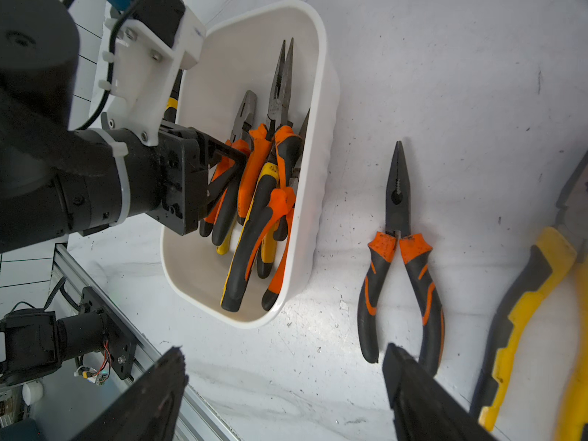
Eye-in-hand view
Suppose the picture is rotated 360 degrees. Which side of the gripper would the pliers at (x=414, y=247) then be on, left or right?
Right

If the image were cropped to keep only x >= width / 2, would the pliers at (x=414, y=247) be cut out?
No

